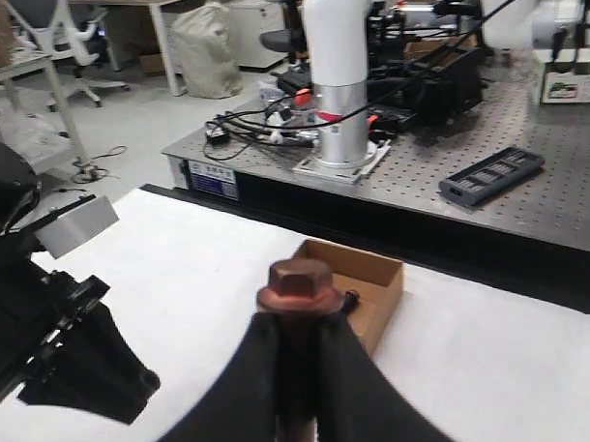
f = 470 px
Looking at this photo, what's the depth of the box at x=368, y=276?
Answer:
Approx. 671 mm
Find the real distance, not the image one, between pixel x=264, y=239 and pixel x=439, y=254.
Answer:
Approx. 279 mm
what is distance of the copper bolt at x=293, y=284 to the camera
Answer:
Approx. 104 mm
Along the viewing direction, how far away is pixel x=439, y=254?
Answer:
Approx. 727 mm
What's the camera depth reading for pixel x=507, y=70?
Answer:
Approx. 1164 mm
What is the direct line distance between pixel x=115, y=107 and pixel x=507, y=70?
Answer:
Approx. 2702 mm
